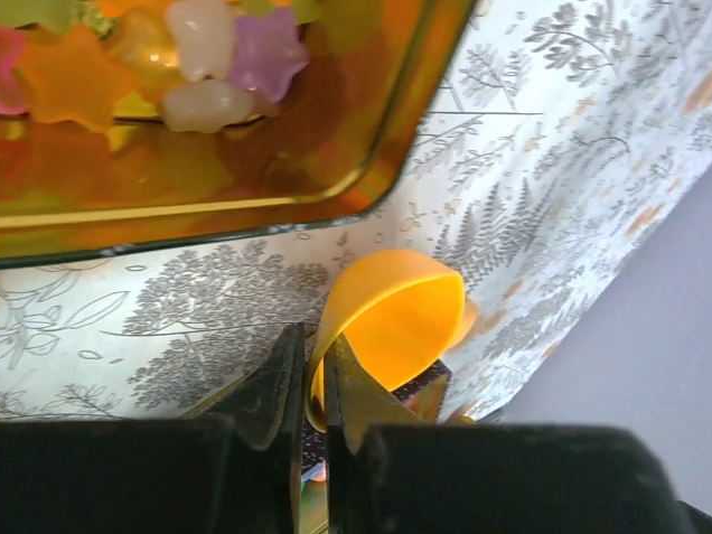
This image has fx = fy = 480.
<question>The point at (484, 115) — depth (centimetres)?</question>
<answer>About 22.0 centimetres.</answer>
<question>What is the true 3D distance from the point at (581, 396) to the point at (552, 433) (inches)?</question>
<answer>About 31.2 inches.</answer>
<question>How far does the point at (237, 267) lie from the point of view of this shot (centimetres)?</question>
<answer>About 17.6 centimetres.</answer>
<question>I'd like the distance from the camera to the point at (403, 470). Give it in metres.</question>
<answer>About 0.032 metres.</answer>
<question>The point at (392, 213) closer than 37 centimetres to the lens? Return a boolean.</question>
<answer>True</answer>
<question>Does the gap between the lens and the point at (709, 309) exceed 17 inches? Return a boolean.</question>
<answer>True</answer>
